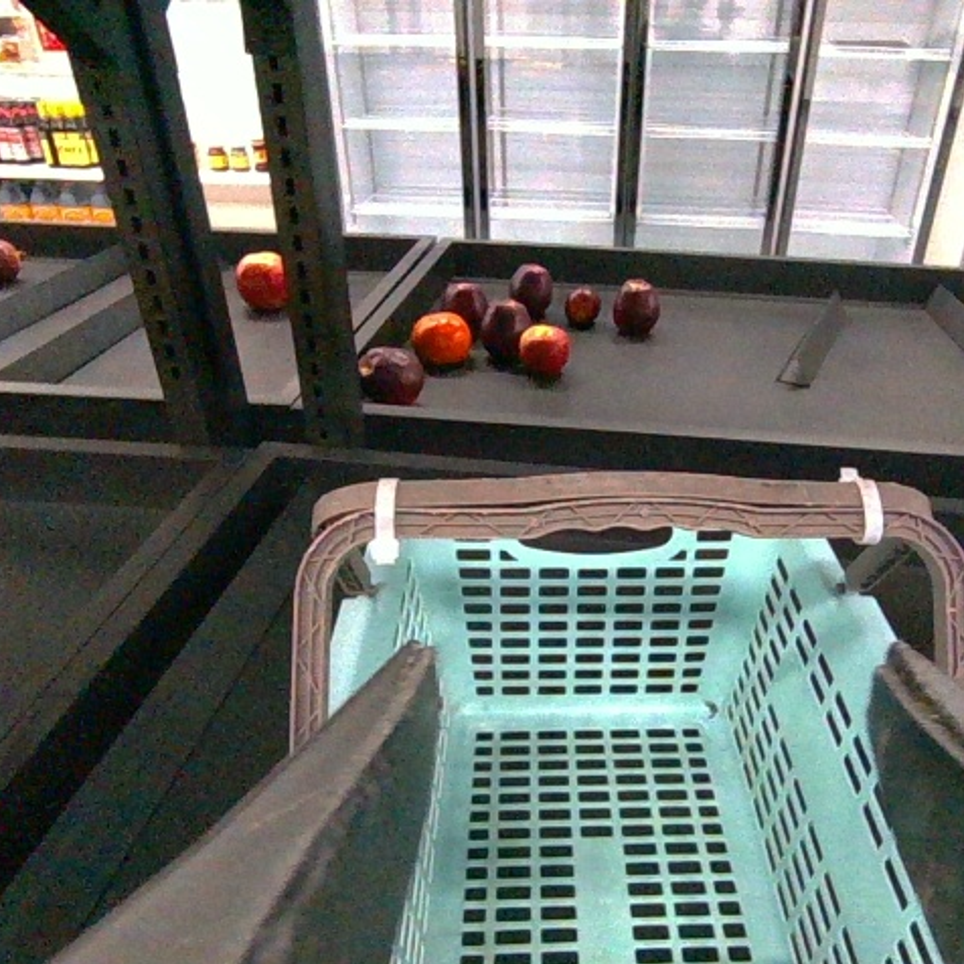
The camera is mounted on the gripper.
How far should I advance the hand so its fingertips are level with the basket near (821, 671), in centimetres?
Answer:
Looks like 26.8 cm.
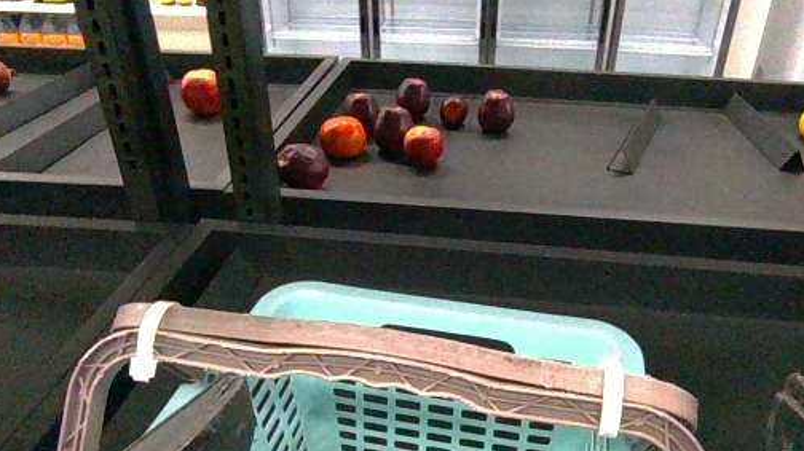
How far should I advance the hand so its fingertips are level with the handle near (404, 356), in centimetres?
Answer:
Looks like 13.8 cm.
